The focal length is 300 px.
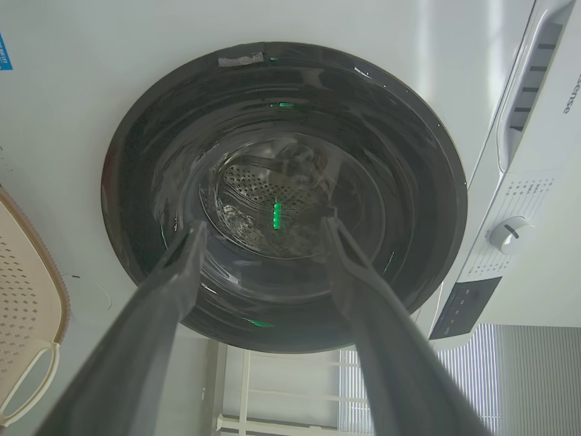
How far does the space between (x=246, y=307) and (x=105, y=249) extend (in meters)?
0.273

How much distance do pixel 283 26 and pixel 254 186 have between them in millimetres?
232

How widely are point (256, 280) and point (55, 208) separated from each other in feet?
1.193

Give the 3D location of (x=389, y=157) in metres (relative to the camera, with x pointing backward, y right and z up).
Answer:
(-0.367, 0.119, 0.074)

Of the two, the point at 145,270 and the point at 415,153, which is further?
the point at 145,270

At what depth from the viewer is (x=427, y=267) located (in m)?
0.438

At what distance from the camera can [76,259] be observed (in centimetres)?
53.1

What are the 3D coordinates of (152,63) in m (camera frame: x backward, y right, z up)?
(-0.330, -0.161, 0.181)

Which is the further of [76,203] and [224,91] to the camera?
[76,203]

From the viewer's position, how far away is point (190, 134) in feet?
1.176

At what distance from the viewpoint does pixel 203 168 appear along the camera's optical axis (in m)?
0.421

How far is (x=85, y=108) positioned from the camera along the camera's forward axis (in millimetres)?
366

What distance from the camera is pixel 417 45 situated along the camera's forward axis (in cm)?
31.1

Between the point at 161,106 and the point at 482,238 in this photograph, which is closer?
the point at 161,106

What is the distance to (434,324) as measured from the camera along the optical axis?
0.595m

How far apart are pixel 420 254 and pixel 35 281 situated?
0.578 meters

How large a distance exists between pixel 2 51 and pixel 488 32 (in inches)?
22.42

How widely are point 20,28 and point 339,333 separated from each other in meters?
0.625

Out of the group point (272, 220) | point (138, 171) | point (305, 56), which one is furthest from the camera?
point (272, 220)

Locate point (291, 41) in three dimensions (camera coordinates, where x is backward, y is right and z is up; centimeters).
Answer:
(-31.1, 0.1, 18.9)

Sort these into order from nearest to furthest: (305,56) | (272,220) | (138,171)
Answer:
(305,56), (138,171), (272,220)

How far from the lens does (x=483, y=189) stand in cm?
41.7

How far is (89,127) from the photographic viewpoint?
1.249 feet
